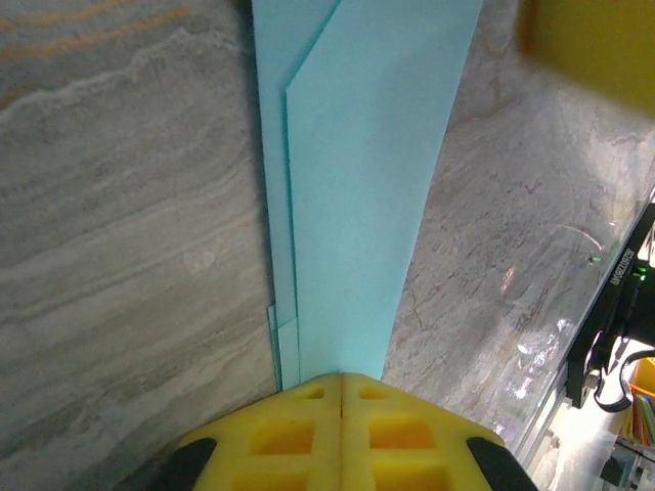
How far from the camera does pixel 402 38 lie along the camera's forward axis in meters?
0.082

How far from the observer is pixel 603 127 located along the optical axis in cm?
20.1

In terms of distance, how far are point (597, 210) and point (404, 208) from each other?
0.193 meters

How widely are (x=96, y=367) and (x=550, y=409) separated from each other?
0.986 feet

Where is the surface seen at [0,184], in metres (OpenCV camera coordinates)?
(-0.036, -0.007, 0.043)

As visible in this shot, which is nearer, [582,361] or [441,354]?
[441,354]

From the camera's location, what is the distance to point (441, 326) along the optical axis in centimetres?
12.6

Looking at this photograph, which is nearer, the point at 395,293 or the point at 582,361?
the point at 395,293

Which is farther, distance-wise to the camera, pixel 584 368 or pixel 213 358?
pixel 584 368

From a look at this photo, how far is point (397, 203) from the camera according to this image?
0.095 m

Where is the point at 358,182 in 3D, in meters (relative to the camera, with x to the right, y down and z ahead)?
(0.005, -0.013, 0.083)

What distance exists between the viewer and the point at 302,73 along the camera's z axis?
0.067 m

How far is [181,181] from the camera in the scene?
57 millimetres

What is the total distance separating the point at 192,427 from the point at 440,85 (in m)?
0.090

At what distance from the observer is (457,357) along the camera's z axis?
0.141 m

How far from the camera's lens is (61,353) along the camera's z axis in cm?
5.1

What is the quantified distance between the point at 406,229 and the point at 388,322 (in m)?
0.024
